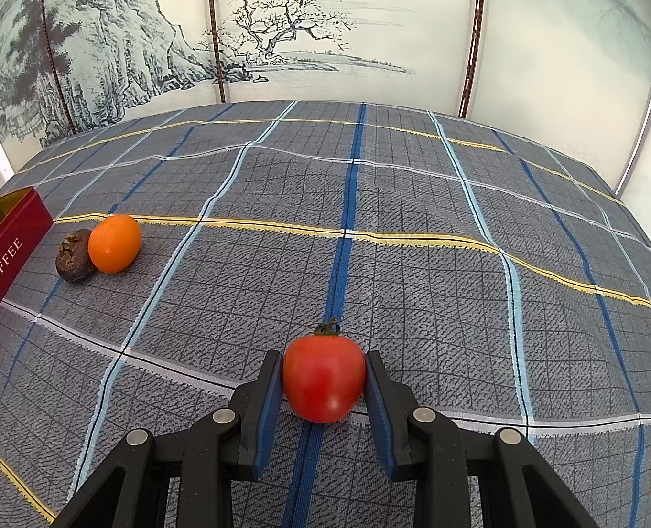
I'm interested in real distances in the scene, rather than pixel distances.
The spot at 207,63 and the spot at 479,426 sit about 69.8 centimeters from each other.
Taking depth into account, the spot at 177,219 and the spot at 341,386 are 17.5 centimeters apart.
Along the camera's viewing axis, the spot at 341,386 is 9.5 centimeters out.
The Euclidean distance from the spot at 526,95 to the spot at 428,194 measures 44.5 centimeters.
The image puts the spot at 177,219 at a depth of 20.0 centimeters.
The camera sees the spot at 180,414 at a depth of 10.5 centimeters.
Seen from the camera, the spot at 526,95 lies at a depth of 39.8 centimeters.
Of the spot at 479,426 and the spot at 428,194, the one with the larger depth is the spot at 428,194.
